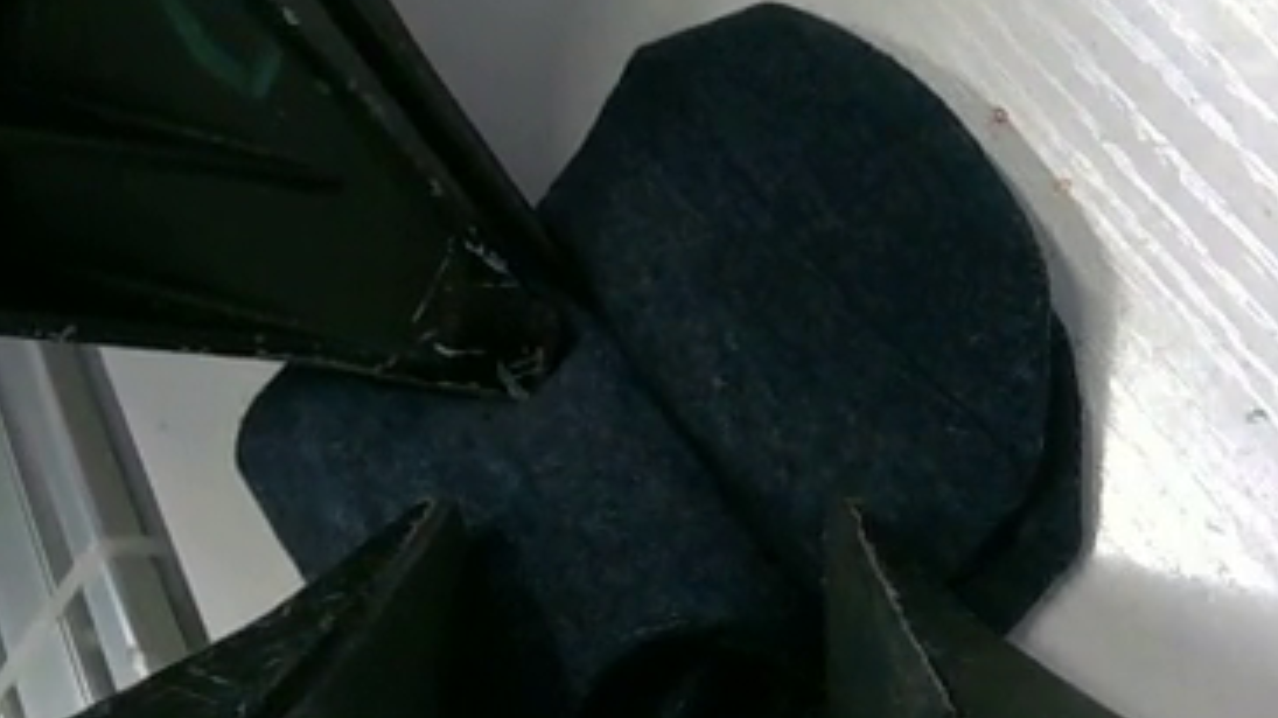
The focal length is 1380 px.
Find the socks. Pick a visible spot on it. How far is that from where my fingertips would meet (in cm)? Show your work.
Where the fingertips would meet: at (641, 542), depth ≈ 14.9 cm
Socks: at (821, 257), depth ≈ 15.8 cm
Ahead = object depth - fingertip depth = 15.8 - 14.9 = 0.9 cm
Right of the fingertips ≈ 2.0 cm
Down from the fingertips ≈ -3.2 cm
Distance = sqrt(ahead^2 + right^2 + down^2) = sqrt(0.9^2 + 2.0^2 + (-3.2)^2) = 3.9 cm
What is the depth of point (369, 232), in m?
0.168
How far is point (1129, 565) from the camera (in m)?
0.141
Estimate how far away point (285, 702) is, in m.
0.092
